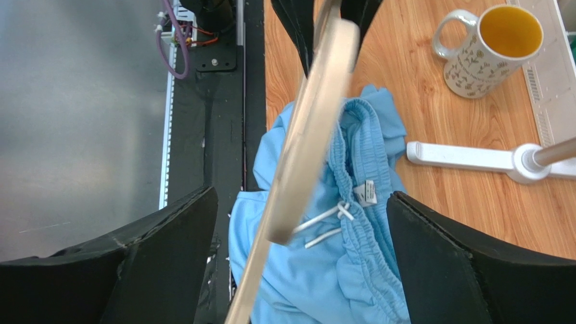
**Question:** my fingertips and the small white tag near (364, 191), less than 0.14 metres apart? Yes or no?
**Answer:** No

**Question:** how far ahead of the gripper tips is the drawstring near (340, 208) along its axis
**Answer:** Roughly 14.1 centimetres.

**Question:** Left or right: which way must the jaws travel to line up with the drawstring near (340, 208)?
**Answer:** From what I can see, right.

